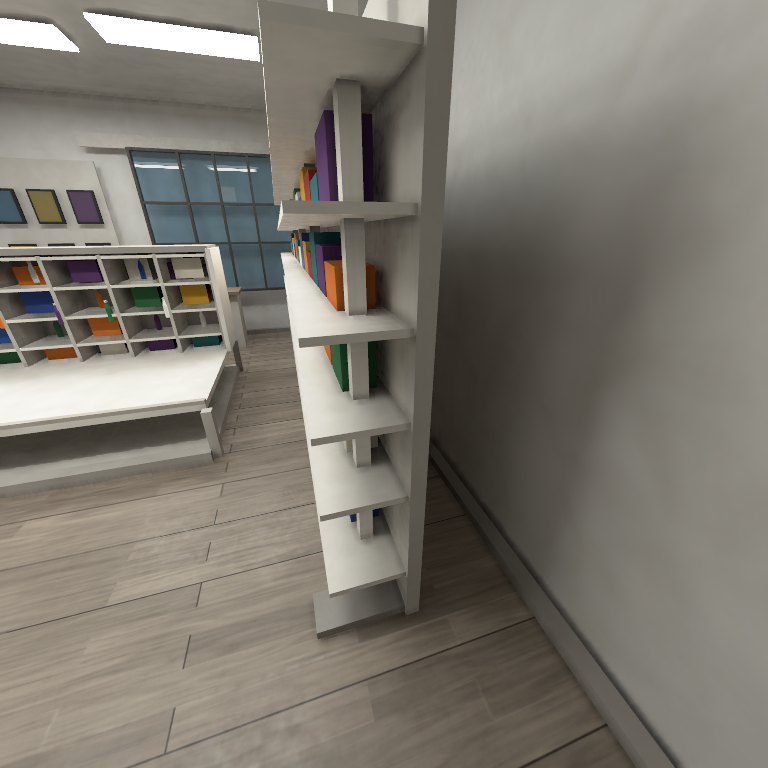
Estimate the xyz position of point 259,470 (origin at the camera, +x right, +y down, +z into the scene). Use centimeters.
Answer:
(-104.0, 72.3, 272.0)

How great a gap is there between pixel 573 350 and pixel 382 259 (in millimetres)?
887

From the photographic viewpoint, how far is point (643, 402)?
1.126m

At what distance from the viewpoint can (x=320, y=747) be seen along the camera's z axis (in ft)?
4.106

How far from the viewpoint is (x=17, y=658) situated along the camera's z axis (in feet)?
4.991

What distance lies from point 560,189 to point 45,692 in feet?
10.037

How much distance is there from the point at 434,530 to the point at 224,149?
20.433 ft

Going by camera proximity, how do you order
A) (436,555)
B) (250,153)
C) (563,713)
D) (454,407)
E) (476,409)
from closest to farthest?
(563,713) → (436,555) → (476,409) → (454,407) → (250,153)

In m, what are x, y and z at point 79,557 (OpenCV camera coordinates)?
(-1.867, 1.064, 1.996)

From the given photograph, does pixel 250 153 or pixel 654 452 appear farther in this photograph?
pixel 250 153

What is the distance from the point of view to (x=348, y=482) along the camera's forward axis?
1.444 meters

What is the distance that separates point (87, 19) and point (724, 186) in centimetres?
489.5

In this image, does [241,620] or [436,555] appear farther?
[436,555]

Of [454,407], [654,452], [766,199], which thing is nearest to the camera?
[766,199]

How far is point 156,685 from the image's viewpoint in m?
1.427

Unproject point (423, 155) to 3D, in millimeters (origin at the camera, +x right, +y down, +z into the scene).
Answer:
(103, -598, 852)

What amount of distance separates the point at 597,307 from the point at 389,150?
3.111ft

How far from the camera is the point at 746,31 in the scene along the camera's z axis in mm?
782

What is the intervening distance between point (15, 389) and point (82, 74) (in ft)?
13.229

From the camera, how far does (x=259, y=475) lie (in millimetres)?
2663

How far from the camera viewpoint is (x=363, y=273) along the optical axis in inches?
46.57

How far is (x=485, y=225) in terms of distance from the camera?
6.067 feet

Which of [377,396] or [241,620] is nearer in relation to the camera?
[377,396]
